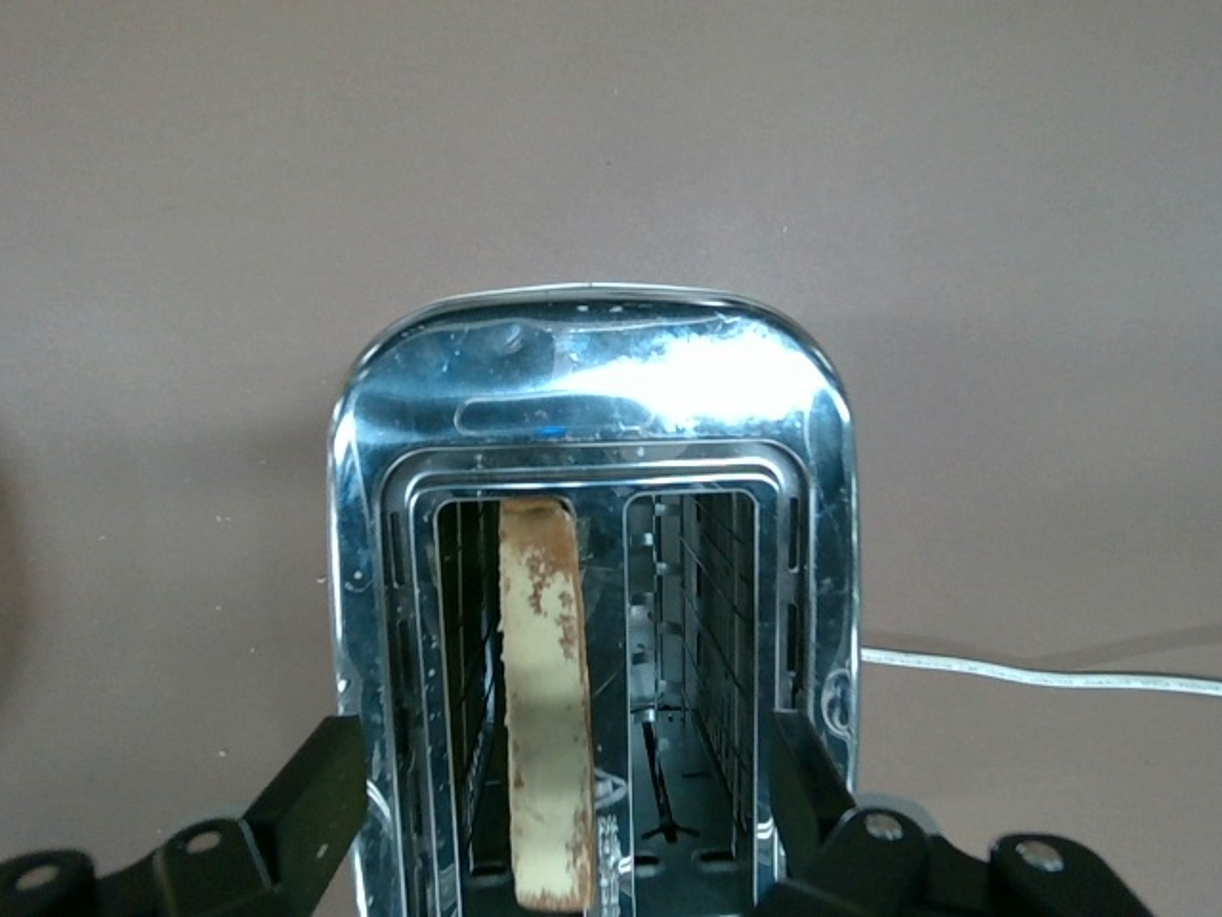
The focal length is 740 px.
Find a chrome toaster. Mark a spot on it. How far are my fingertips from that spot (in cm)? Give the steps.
Where the fingertips would meet: at (566, 730), depth ≈ 16.4 cm
Chrome toaster: at (680, 415), depth ≈ 19.7 cm
Ahead = object depth - fingertip depth = 19.7 - 16.4 = 3.3 cm
Right of the fingertips ≈ 2.8 cm
Down from the fingertips ≈ -7.2 cm
Straight-line distance = √(ahead² + right² + down²) = √(3.3² + 2.8² + (-7.2)²) = 8.4 cm
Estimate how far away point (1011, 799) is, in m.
0.42
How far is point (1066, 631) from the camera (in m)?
0.41
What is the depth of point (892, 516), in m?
0.39
